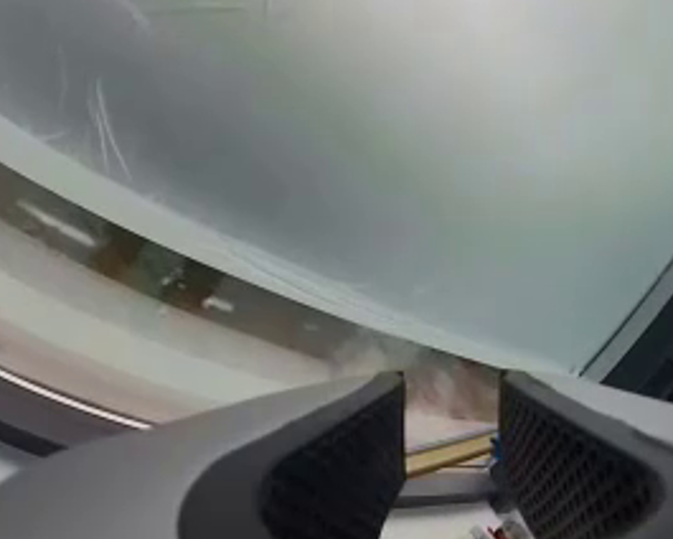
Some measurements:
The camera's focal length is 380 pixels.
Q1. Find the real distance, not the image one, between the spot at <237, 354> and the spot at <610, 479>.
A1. 88.5 centimeters

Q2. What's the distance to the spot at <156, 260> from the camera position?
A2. 75.2 centimeters

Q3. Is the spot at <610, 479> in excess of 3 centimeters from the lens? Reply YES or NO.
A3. YES

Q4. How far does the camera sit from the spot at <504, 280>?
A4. 60.1 centimeters

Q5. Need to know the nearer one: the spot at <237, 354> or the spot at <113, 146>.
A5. the spot at <113, 146>

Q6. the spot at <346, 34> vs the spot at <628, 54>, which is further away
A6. the spot at <628, 54>

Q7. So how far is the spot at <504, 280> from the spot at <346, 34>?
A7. 45.6 centimeters

